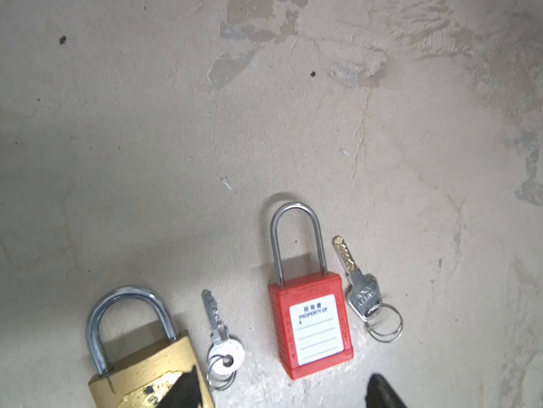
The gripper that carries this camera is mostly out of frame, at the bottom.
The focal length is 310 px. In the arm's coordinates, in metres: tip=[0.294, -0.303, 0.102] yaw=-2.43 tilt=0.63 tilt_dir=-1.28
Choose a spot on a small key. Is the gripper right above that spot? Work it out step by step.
Small key: pixel (222, 346)
Going straight down, the gripper lands at: (236, 326)
Error right in the picture: about -0.008 m
Error up in the picture: about -0.009 m
Picture right, in the arm's axes = (cos(yaw), sin(yaw)) = (cos(-2.43), sin(-2.43)) = (-0.757, -0.653)
Picture up, in the arm's axes = (-sin(yaw), cos(yaw)) = (0.653, -0.757)
Move = error right * picture right + error up * picture up = -0.008 * (-0.757, -0.653) + (-0.009) * (0.653, -0.757) = (0.000, 0.012) m
New position = tip + move = (0.294, -0.303) + (0.000, 0.012) = (0.294, -0.291) m
Length of the move = sqrt(0.000^2 + 0.012^2) = 0.012 m
Lined up (within 0.02 m)? 0.012 < 0.02, so yes
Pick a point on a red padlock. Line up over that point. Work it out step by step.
Red padlock: pixel (310, 327)
Going straight down, the gripper lands at: (236, 326)
Error right in the picture: about 0.037 m
Error up in the picture: about 0.001 m
Picture right, in the arm's axes = (cos(yaw), sin(yaw)) = (cos(-2.43), sin(-2.43)) = (-0.757, -0.653)
Picture up, in the arm's axes = (-sin(yaw), cos(yaw)) = (0.653, -0.757)
Move = error right * picture right + error up * picture up = 0.037 * (-0.757, -0.653) + 0.001 * (0.653, -0.757) = (-0.027, -0.025) m
New position = tip + move = (0.294, -0.303) + (-0.027, -0.025) = (0.267, -0.328) m
Length of the move = sqrt((-0.027)^2 + (-0.025)^2) = 0.037 m
Lined up to begin with (within 0.02 m)? 0.037 >= 0.02, so no
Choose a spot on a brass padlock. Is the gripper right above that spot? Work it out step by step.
Brass padlock: pixel (139, 380)
Going straight down, the gripper lands at: (236, 326)
Error right in the picture: about -0.047 m
Error up in the picture: about -0.016 m
Picture right, in the arm's axes = (cos(yaw), sin(yaw)) = (cos(-2.43), sin(-2.43)) = (-0.757, -0.653)
Picture up, in the arm's axes = (-sin(yaw), cos(yaw)) = (0.653, -0.757)
Move = error right * picture right + error up * picture up = -0.047 * (-0.757, -0.653) + (-0.016) * (0.653, -0.757) = (0.025, 0.043) m
New position = tip + move = (0.294, -0.303) + (0.025, 0.043) = (0.319, -0.260) m
Length of the move = sqrt(0.025^2 + 0.043^2) = 0.050 m
Lined up (within 0.02 m)? 0.050 >= 0.02, so no
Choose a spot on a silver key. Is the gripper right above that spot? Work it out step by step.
Silver key: pixel (361, 290)
Going straight down, the gripper lands at: (236, 326)
Error right in the picture: about 0.080 m
Error up in the picture: about 0.016 m
Picture right, in the arm's axes = (cos(yaw), sin(yaw)) = (cos(-2.43), sin(-2.43)) = (-0.757, -0.653)
Picture up, in the arm's axes = (-sin(yaw), cos(yaw)) = (0.653, -0.757)
Move = error right * picture right + error up * picture up = 0.080 * (-0.757, -0.653) + 0.016 * (0.653, -0.757) = (-0.050, -0.064) m
New position = tip + move = (0.294, -0.303) + (-0.050, -0.064) = (0.244, -0.367) m
Length of the move = sqrt((-0.050)^2 + (-0.064)^2) = 0.081 m
Lined up (within 0.02 m)? 0.081 >= 0.02, so no
